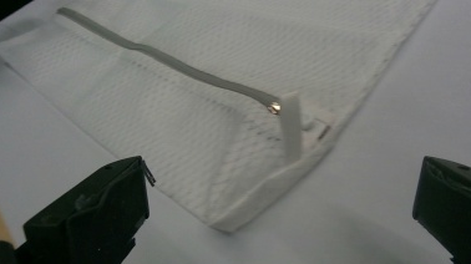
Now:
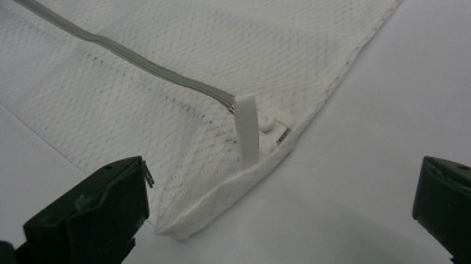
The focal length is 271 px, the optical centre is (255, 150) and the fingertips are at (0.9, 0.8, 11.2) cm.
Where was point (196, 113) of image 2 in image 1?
[237, 113]
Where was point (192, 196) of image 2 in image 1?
[239, 190]
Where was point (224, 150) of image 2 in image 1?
[267, 147]
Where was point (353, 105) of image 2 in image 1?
[392, 101]
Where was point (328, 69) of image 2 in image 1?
[366, 66]
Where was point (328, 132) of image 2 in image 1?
[368, 129]
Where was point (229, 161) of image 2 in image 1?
[273, 157]
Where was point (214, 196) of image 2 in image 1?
[259, 191]
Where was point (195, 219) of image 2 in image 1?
[241, 213]
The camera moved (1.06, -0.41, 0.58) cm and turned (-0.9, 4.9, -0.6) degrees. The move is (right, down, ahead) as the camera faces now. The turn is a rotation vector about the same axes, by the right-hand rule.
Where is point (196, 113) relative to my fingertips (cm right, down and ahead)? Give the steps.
In image 1: (237, 113)
Lens distortion: small
With the camera's turn undone = (237, 113) rotated by (0.9, -4.9, 0.6) degrees = (214, 108)
Disparity in x = 214 − 196 = 18 px
Pixels from centre = 214 − 255 = -41 px
Depth = (focal length × move right − pixels from centre × move ahead) / disparity = (271 × 1.06 − (-41) × 0.58) / 18 = (287.26 − (-23.78)) / 18 = 311.04 / 18 = 17.3 cm
Right of the camera = (x − centre x) × depth / focal length = (196 − 255) × 17.3 / 271 = -3.8 cm
Down from the camera = (y − centre y) × depth / focal length = (113 − 150) × 17.3 / 271 = -2.4 cm
From the fingertips = (right, down, depth) − fingertips = (-3.8, -2.4, 17.3) − (0.9, 0.8, 11.2) = (-4.7, -3.2, 6.1) cm
Between the fingers? no
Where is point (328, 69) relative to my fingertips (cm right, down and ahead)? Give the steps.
In image 1: (366, 66)
Lens distortion: small
With the camera's turn undone = (366, 66) rotated by (0.9, -4.9, 0.6) degrees = (341, 65)
Disparity in x = 341 − 328 = 13 px
Pixels from centre = 341 − 255 = 86 px
Depth = (focal length × move right − pixels from centre × move ahead) / disparity = (271 × 1.06 − 86 × 0.58) / 13 = (287.26 − 49.88) / 13 = 237.38 / 13 = 18.3 cm
Right of the camera = (x − centre x) × depth / focal length = (328 − 255) × 18.3 / 271 = 4.9 cm
Down from the camera = (y − centre y) × depth / focal length = (69 − 150) × 18.3 / 271 = -5.5 cm
From the fingertips = (right, down, depth) − fingertips = (4.9, -5.5, 18.3) − (0.9, 0.8, 11.2) = (4.0, -6.3, 7.1) cm
Between the fingers? no
